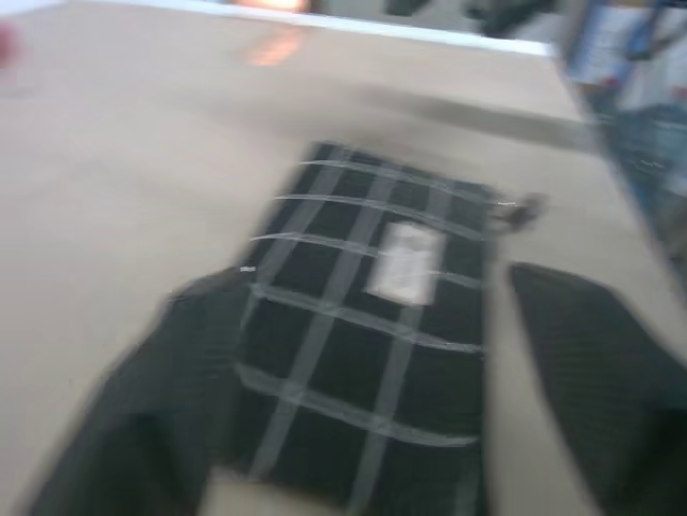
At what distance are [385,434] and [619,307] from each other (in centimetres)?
10.2

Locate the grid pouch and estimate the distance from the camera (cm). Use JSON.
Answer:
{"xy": [364, 356], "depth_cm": 17.7}

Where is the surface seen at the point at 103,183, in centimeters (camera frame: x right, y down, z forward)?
(-17.0, -5.2, 29.6)

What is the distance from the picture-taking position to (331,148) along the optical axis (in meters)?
0.320

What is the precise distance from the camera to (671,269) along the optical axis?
0.242 metres

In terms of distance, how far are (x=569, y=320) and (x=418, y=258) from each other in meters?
0.154

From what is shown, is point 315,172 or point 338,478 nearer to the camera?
point 338,478

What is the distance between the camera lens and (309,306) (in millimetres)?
196

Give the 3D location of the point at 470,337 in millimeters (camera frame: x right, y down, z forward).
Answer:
(57, 36, 191)

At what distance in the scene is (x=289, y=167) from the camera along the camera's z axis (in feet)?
1.017

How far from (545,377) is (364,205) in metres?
0.191

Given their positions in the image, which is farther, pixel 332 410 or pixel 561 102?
pixel 561 102

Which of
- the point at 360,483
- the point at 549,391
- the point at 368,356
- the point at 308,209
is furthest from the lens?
the point at 308,209

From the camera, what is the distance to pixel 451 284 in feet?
0.710

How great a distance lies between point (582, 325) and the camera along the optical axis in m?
0.073

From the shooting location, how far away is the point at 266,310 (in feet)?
0.632

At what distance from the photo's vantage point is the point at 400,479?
0.462 feet

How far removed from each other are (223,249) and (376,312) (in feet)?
0.327
